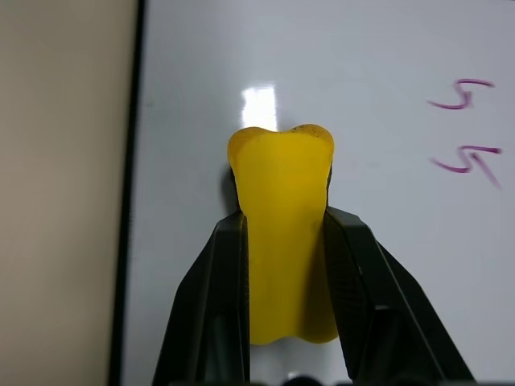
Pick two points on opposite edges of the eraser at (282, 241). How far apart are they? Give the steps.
Real size ≈ 6.1 cm
Edge pixels: (280, 131), (284, 337)
Size in the image = sqrt((284 - 280)^2 + (337 - 131)^2) = 206 px
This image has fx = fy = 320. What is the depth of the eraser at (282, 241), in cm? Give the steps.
Depth = focal length * real size / size in the image = 320 * 6.1 / 206 = 9.5 cm
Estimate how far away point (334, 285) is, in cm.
8.5
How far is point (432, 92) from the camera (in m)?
0.14
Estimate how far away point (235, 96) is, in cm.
12.8
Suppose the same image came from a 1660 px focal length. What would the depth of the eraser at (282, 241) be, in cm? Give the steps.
Depth = focal length * real size / size in the image = 1660 * 6.1 / 206 = 49.2 cm
